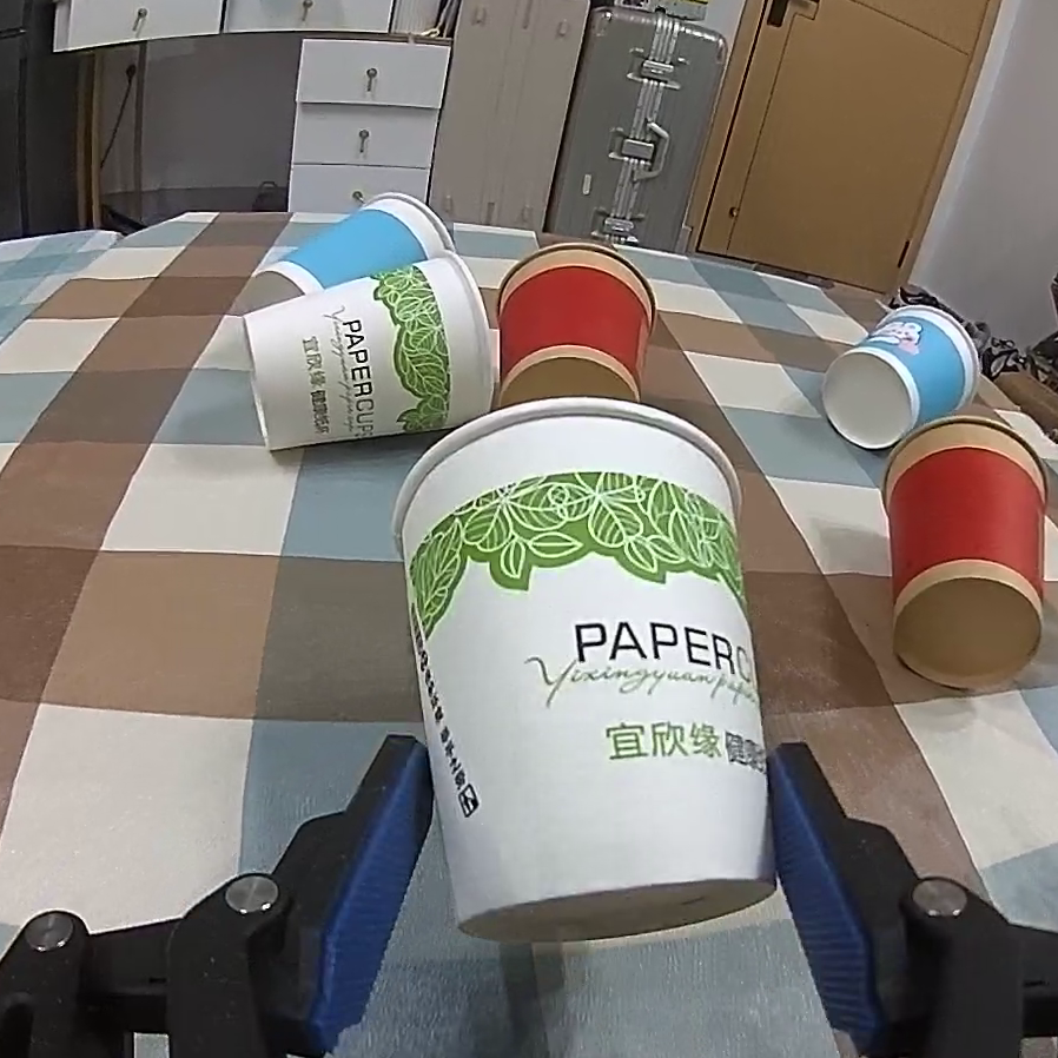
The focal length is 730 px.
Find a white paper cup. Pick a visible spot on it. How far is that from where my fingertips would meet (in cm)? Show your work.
Where the fingertips would meet: pixel (597, 763), depth ≈ 13.1 cm
White paper cup: pixel (586, 673), depth ≈ 11.0 cm
Ahead = object depth − fingertip depth = 11.0 − 13.1 = -2.1 cm
Right of the fingertips ≈ -0.2 cm
Down from the fingertips ≈ -2.0 cm
Distance = √(ahead² + right² + down²) = √((-2.1)² + (-0.2)² + (-2.0)²) = 2.9 cm
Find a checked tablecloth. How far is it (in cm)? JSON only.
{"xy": [26, 769], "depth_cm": 14.9}
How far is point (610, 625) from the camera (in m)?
0.113
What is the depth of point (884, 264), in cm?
273.5
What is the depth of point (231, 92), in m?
1.691
